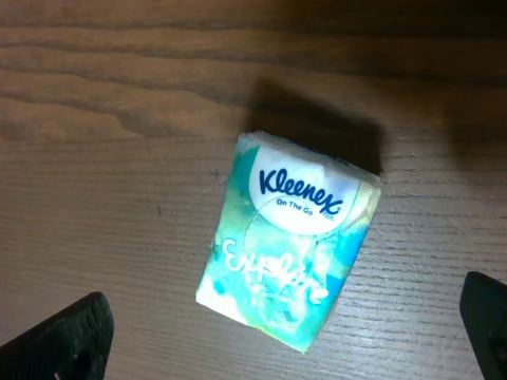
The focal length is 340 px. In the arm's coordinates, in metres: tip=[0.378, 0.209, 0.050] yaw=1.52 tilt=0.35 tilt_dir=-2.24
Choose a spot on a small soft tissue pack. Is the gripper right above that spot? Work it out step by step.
Small soft tissue pack: pixel (301, 196)
Spot straight below the gripper: (296, 274)
Error right in the image: about 0.001 m
Error up in the image: about 0.027 m
Image right, in the arm's axes = (cos(yaw), sin(yaw)) = (cos(1.52), sin(1.52)) = (0.051, 0.999)
Image up, in the arm's axes = (-sin(yaw), cos(yaw)) = (-0.999, 0.051)
Move = error right * image right + error up * image up = 0.001 * (0.051, 0.999) + 0.027 * (-0.999, 0.051) = (-0.027, 0.002) m
Goal = tip + move = (0.378, 0.209) + (-0.027, 0.002) = (0.351, 0.211) m
Length of the move = sqrt((-0.027)^2 + 0.002^2) = 0.027 m
Lined up (within 0.02 m)? 0.027 >= 0.02, so no
